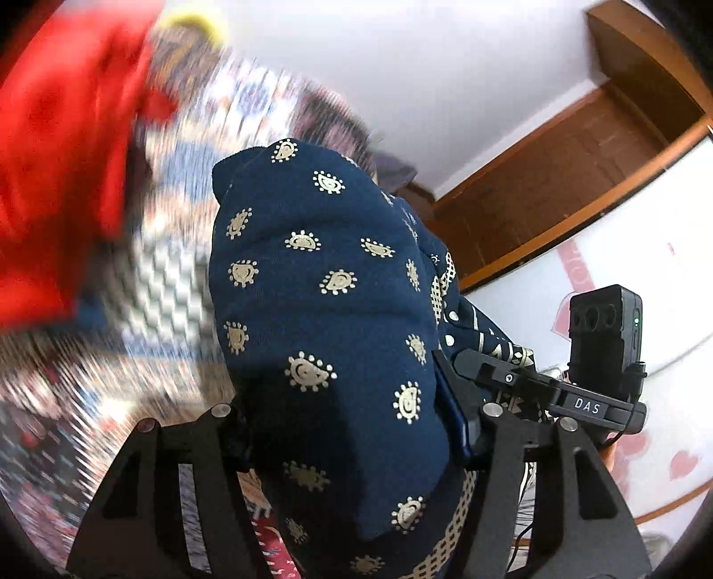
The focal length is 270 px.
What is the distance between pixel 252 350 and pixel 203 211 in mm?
264

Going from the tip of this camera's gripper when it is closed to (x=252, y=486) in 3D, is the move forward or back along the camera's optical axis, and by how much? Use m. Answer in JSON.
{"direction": "forward", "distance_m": 0.053}

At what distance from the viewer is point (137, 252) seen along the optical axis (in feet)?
0.700

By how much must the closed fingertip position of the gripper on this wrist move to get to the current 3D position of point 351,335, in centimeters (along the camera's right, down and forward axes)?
(-0.1, -2.1, -5.4)

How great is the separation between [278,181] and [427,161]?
199.1cm

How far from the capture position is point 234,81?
1.203ft

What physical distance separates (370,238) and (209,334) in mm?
221

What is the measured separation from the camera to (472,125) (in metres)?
1.505

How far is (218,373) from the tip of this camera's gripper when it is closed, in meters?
0.173

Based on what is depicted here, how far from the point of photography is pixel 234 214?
0.095m

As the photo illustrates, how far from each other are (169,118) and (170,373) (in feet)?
1.189

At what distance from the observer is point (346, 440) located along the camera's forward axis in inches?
2.54

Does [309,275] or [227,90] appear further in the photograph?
[227,90]

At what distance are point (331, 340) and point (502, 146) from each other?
2218 mm

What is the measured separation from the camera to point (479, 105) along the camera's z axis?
1332 mm

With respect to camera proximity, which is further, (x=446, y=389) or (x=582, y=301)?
(x=582, y=301)

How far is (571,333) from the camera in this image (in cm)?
18.3

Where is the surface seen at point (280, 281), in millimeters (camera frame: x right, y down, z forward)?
(-24, -2, 82)

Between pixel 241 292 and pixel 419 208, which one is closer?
pixel 241 292

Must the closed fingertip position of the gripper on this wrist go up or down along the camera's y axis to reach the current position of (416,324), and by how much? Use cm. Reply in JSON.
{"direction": "up", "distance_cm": 2.2}

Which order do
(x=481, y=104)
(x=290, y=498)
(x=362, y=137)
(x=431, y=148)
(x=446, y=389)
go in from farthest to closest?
(x=431, y=148) → (x=481, y=104) → (x=362, y=137) → (x=446, y=389) → (x=290, y=498)

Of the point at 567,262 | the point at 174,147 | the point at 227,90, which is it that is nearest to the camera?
the point at 174,147

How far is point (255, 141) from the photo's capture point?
0.411 meters

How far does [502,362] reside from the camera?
0.137 metres

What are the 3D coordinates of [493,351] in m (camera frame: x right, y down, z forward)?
(0.088, 0.041, 0.158)

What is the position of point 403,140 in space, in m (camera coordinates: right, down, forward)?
(0.295, -0.945, 1.561)

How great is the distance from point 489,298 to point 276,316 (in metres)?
1.265
